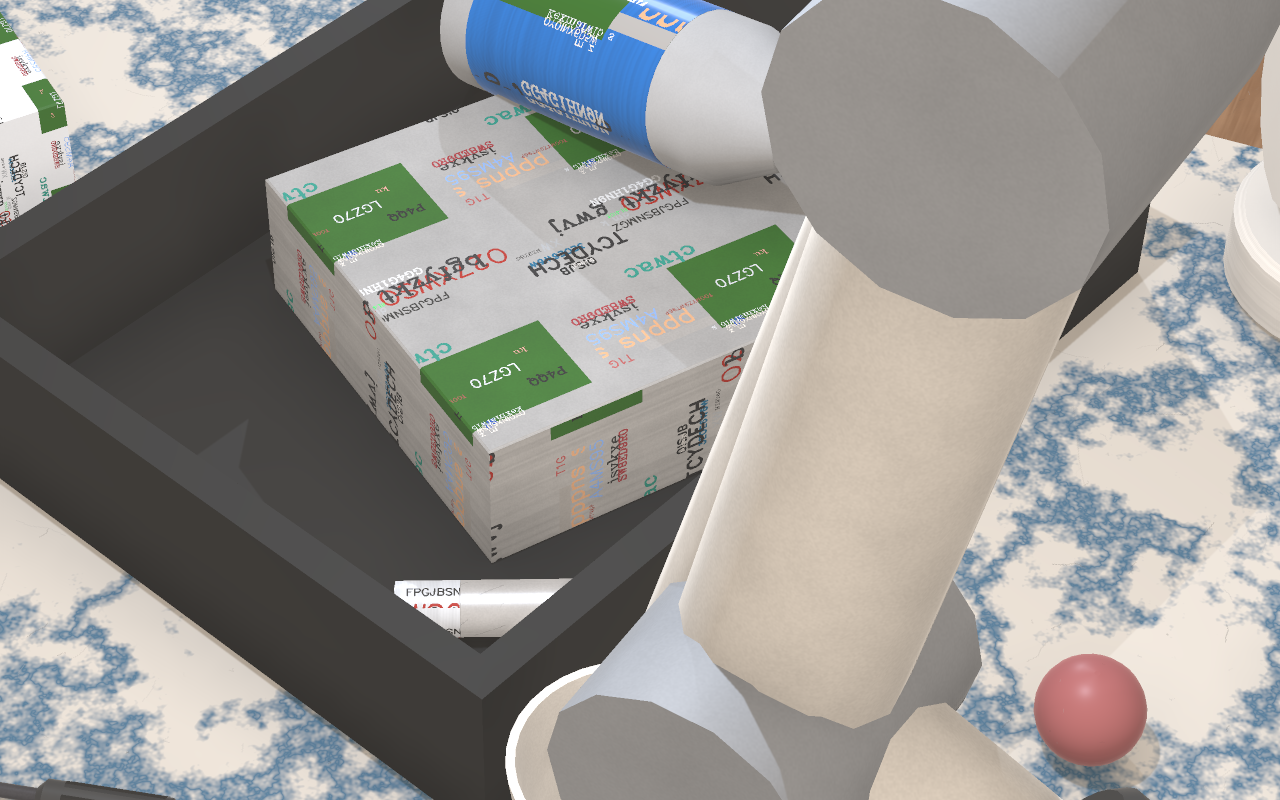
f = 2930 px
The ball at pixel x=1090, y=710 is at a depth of one hundred two centimetres.
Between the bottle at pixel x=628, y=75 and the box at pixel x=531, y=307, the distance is ten centimetres.
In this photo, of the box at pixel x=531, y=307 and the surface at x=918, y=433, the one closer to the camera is the surface at x=918, y=433.
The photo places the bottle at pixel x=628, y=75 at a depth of one hundred fifteen centimetres.
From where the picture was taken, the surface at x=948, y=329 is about fifty-two centimetres away.
